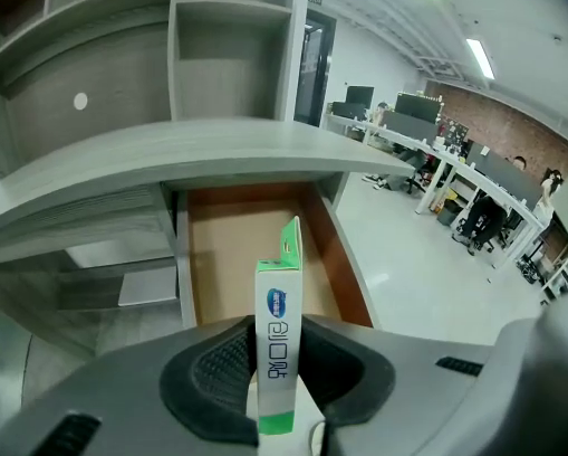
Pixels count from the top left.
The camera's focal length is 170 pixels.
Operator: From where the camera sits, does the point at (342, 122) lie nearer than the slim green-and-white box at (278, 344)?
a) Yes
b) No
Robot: b)
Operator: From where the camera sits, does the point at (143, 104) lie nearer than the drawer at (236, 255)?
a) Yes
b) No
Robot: b)
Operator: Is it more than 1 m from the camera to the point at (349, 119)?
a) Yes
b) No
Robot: a)
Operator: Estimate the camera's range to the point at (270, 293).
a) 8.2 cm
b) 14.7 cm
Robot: a)
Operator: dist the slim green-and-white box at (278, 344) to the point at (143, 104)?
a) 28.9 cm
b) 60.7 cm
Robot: b)
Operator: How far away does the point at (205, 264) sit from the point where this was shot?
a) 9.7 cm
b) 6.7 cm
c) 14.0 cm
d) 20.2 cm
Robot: d)
